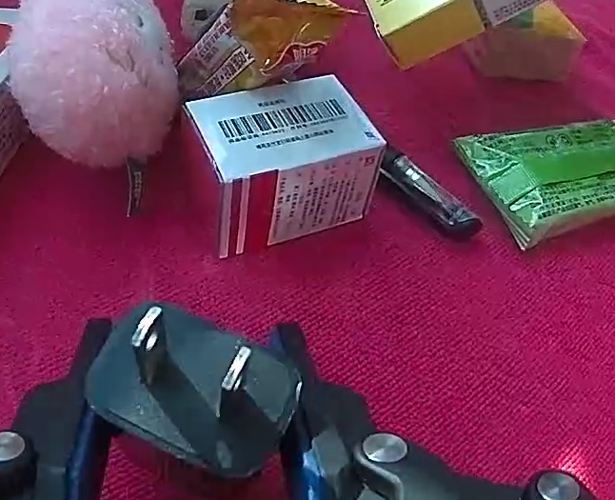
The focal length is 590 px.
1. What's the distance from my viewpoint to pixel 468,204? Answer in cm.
Depth: 19.2 cm.
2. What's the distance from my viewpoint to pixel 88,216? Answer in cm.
Depth: 16.7 cm.
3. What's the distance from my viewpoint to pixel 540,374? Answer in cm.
Depth: 15.7 cm.
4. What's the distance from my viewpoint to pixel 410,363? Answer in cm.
Depth: 15.5 cm.
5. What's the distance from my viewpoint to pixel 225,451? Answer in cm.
Depth: 8.0 cm.
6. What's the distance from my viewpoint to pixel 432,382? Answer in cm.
Depth: 15.2 cm.
